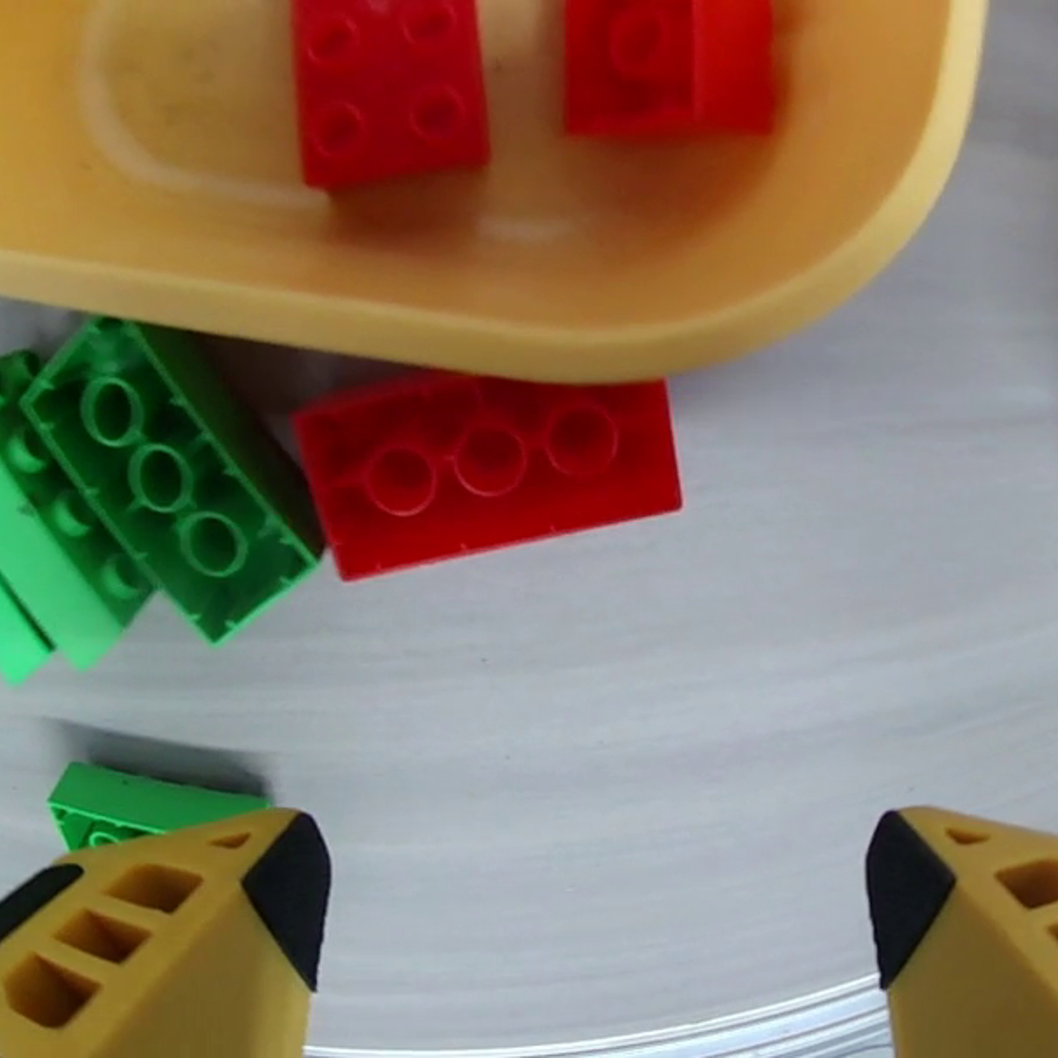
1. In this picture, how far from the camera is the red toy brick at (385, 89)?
Approximately 3.9 inches.
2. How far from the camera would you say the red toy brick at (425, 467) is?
It's 4.9 inches away.
